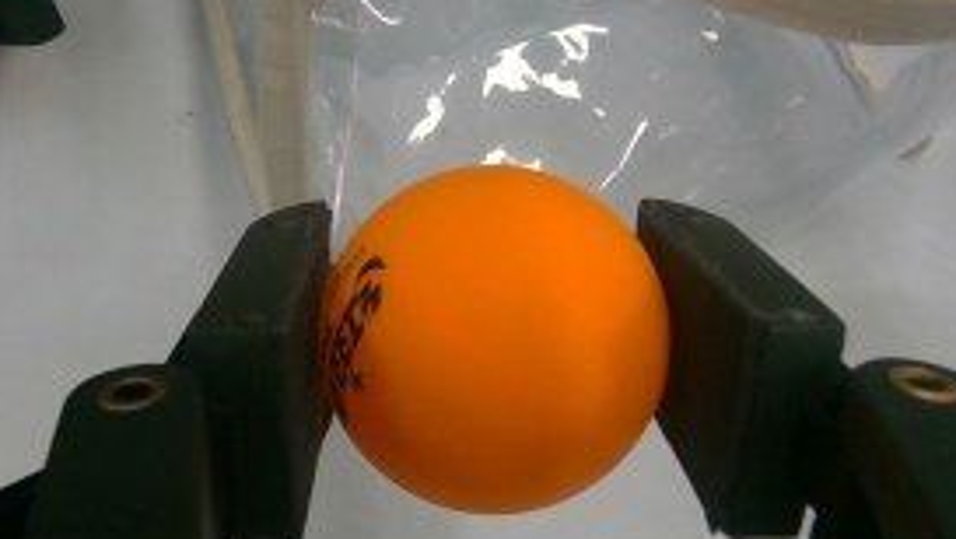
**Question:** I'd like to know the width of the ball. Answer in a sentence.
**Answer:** To fit around the ball, the fingers should spread 42 mm.

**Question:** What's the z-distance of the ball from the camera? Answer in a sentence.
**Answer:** The distance between the camera and the ball comes out to 83 mm.

